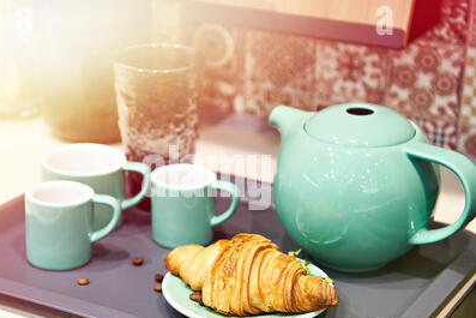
depth to the drinking glass: 110.3 cm
far object the teapot lid vs point (100, 29): point (100, 29)
point-to-point distance the mug handle seen at (145, 183)–the teapot lid seen at (360, 125): 22.1 cm
